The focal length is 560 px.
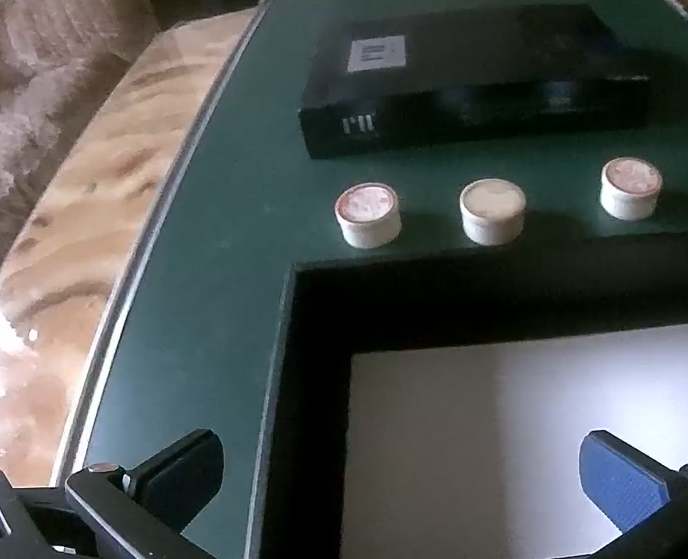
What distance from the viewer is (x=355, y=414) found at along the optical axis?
272mm

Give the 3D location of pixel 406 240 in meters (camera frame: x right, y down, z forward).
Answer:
(0.039, -0.024, 0.348)

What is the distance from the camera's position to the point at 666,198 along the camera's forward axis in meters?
0.33

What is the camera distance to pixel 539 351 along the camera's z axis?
271mm

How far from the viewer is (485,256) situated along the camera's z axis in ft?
0.83

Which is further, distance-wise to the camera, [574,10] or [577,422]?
[574,10]

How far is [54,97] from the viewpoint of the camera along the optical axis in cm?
97.1

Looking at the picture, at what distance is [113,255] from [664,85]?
0.49 meters

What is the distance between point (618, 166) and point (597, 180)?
0.093ft

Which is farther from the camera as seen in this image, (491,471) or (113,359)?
(113,359)

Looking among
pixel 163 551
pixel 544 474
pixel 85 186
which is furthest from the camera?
pixel 85 186

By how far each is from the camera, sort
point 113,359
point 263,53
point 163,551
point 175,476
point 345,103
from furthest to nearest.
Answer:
point 263,53, point 345,103, point 113,359, point 175,476, point 163,551

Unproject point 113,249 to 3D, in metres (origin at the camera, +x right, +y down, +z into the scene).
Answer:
(-0.189, -0.025, 0.430)

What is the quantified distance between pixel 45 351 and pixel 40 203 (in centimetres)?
22.4

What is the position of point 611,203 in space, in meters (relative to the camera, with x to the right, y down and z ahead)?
(0.167, -0.049, 0.321)

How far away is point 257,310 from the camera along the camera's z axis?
0.34 m

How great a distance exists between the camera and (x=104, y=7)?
109.1 cm

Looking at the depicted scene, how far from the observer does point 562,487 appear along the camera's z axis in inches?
8.74

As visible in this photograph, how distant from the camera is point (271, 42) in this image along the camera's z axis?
2.033ft

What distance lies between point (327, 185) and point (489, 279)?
6.99 inches

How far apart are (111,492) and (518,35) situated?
45.0 cm

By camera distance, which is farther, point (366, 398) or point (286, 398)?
point (366, 398)

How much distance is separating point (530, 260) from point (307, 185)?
0.20m
